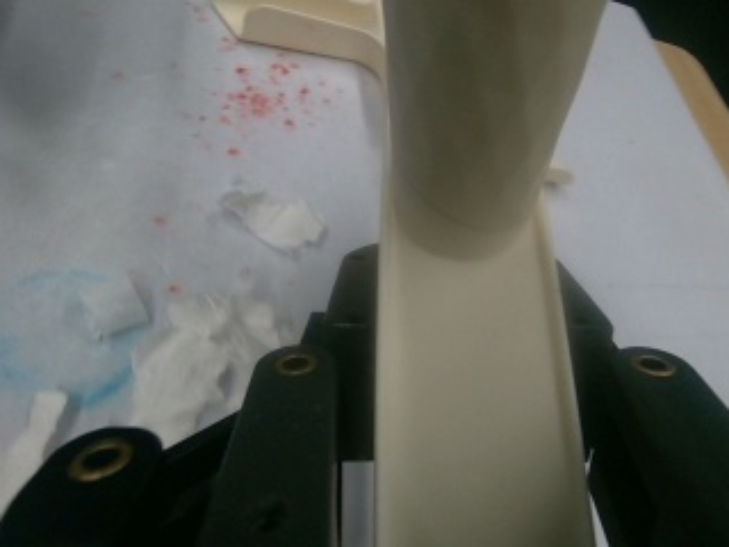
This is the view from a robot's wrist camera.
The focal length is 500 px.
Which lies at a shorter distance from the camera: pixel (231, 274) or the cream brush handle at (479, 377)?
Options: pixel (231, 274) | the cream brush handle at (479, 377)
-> the cream brush handle at (479, 377)
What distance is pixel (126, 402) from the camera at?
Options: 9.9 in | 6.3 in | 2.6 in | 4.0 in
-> 6.3 in
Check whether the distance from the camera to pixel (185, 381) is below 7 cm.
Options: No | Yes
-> No
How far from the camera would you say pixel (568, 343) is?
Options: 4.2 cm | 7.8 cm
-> 7.8 cm
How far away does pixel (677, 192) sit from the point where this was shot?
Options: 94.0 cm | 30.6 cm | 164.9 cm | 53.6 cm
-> 30.6 cm
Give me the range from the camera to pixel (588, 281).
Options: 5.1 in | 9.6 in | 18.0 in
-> 9.6 in
